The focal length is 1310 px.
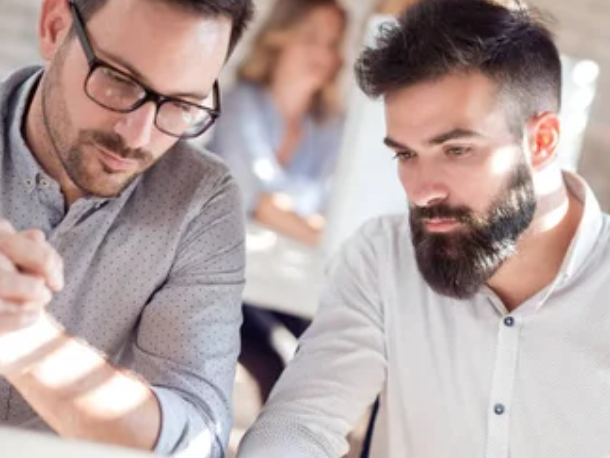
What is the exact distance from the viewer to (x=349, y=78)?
16.3ft

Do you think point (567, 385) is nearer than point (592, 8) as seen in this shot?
Yes

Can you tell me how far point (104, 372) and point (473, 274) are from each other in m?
0.50

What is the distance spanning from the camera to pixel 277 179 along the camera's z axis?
3.66 metres

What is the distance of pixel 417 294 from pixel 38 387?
0.57 m

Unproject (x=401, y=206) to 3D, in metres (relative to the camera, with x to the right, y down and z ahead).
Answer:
(0.19, -0.04, 2.54)

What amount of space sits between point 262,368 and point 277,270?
49 cm

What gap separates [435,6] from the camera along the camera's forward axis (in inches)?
66.0

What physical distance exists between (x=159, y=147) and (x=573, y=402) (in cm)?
62

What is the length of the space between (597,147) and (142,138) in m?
4.08

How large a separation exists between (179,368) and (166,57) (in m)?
0.36

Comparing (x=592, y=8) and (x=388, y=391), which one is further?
(x=592, y=8)

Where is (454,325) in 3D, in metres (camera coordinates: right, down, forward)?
(0.20, 0.13, 1.70)

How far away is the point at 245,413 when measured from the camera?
3.95m

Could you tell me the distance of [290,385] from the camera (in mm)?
1638

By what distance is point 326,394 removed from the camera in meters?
1.64

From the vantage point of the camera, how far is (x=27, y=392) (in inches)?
53.2

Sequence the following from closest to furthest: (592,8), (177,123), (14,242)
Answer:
(14,242), (177,123), (592,8)

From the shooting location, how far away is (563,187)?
1788 mm

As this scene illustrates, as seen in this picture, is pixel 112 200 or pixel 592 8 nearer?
pixel 112 200

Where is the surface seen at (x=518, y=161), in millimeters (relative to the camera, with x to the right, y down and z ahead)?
(276, -88, 1682)

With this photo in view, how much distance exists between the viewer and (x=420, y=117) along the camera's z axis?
1.62m

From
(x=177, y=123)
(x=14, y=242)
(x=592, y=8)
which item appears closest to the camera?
(x=14, y=242)
